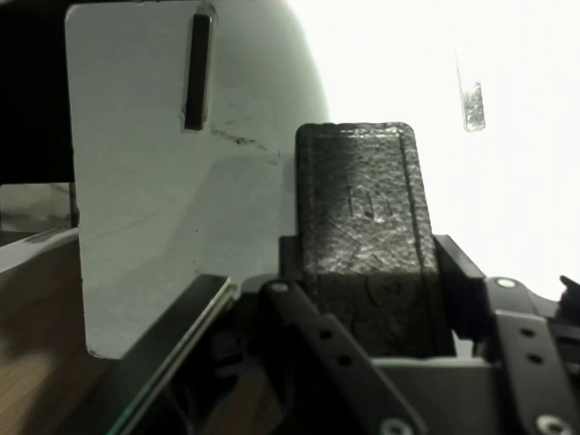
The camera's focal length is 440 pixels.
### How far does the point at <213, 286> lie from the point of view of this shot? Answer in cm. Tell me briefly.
The point at <213, 286> sits 11.9 centimeters from the camera.

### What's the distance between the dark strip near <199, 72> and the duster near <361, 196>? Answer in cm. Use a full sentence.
The segment joining the dark strip near <199, 72> and the duster near <361, 196> has a length of 12.1 centimeters.

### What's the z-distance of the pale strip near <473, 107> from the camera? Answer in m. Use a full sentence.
In camera coordinates, the pale strip near <473, 107> has a depth of 0.219 meters.

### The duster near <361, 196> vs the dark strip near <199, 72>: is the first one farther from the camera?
no

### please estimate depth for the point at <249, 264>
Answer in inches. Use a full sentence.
Seen from the camera, the point at <249, 264> lies at a depth of 9.6 inches.

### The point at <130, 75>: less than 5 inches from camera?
no

